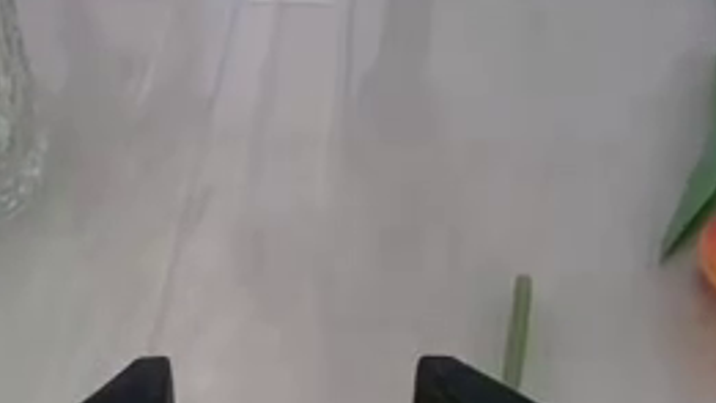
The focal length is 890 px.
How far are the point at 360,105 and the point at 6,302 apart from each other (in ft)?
0.435

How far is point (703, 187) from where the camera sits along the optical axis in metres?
0.269

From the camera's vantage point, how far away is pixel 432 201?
271 mm

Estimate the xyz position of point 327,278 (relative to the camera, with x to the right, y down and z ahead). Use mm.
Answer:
(-9, 21, 247)

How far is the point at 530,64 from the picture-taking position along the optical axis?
0.323 m

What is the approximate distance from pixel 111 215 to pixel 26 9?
125 millimetres

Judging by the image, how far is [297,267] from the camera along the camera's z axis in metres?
0.250

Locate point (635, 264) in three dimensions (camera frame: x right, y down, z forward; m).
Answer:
(0.074, 0.018, 0.258)

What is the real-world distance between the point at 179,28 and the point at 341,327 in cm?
15.0

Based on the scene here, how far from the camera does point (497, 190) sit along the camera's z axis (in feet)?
0.907

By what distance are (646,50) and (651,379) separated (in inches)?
5.58

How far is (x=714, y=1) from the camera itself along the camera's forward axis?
356mm

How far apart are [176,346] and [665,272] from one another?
0.134 m

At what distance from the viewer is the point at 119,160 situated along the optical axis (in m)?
0.277

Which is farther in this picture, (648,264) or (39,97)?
(39,97)

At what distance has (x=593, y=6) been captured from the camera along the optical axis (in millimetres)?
350

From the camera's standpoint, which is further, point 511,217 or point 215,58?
point 215,58

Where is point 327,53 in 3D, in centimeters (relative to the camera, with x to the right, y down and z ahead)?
(-1.2, -5.3, 32.3)

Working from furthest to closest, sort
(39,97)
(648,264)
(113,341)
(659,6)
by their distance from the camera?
(659,6)
(39,97)
(648,264)
(113,341)

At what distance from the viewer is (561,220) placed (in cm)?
26.8

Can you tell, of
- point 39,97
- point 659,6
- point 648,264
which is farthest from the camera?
point 659,6

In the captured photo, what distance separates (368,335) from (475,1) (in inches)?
6.49

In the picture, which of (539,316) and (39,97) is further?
(39,97)
